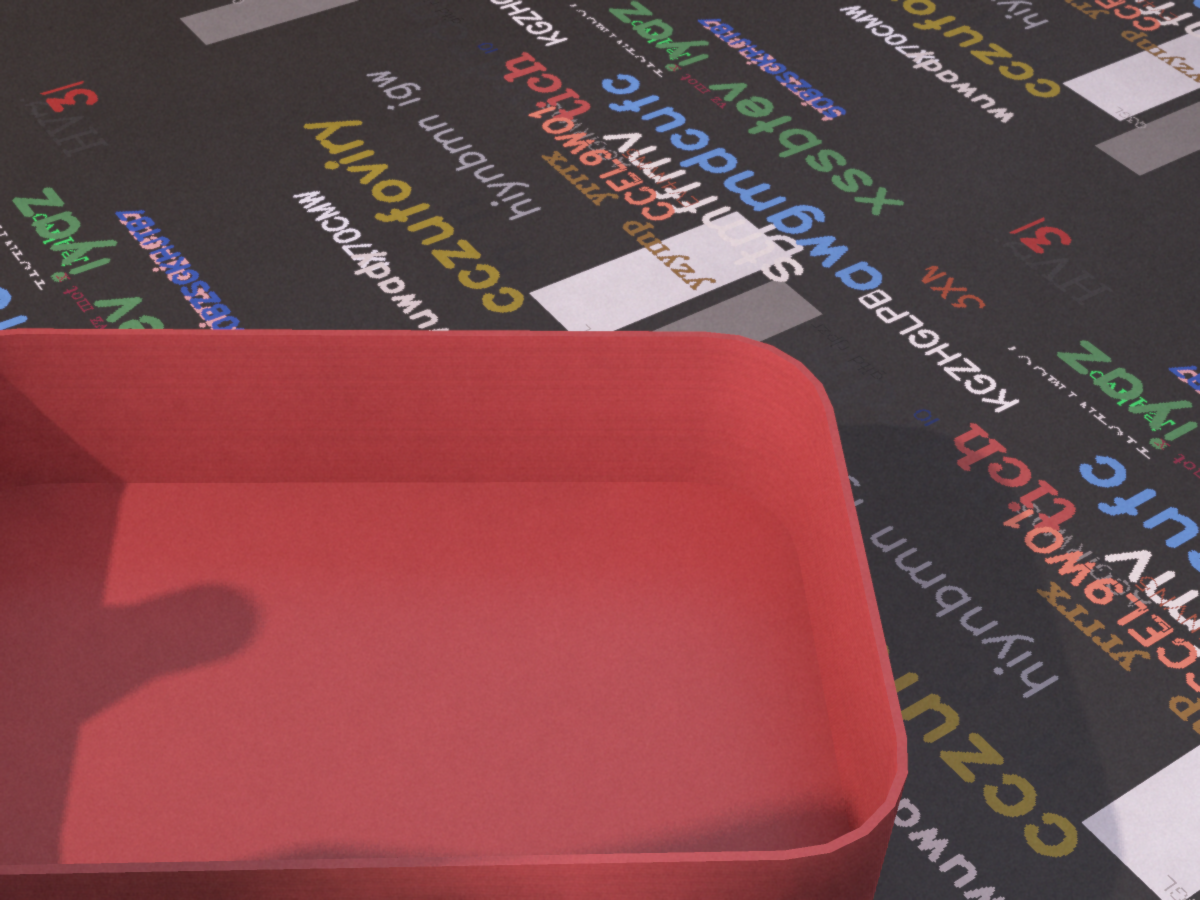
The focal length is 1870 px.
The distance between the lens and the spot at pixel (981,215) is 78.7 cm.
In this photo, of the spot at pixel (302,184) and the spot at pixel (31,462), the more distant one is the spot at pixel (302,184).
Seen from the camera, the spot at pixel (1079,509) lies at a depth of 66.0 cm.
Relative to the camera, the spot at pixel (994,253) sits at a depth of 76.8 cm.
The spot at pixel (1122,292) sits 75.3 cm from the camera.
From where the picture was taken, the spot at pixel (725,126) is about 82.5 cm away.
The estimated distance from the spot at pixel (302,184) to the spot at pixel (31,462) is 19.8 cm.
